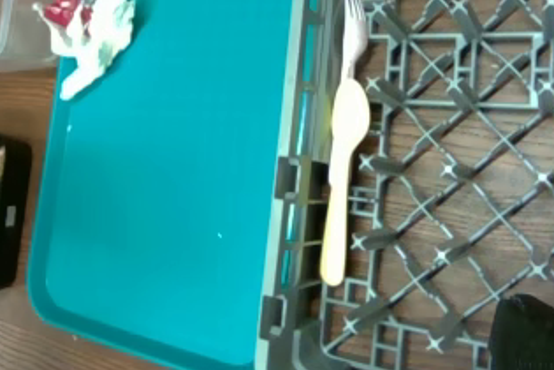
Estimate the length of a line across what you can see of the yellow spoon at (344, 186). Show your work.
Physical size ~ 15.5 cm
Opposite edges: (335, 285), (354, 79)
Size in the image = sqrt((354 - 335)**2 + (285 - 79)**2) = 207 px
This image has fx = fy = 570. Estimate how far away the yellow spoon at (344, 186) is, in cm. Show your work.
Depth = focal length * physical size / size in the image = 570 * 15.5 / 207 = 42.7 cm
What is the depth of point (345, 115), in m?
0.429
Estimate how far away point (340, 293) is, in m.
0.446
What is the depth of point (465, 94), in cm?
35.9
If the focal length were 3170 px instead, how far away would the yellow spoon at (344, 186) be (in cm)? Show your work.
Depth = focal length * physical size / size in the image = 3170 * 15.5 / 207 = 237.4 cm
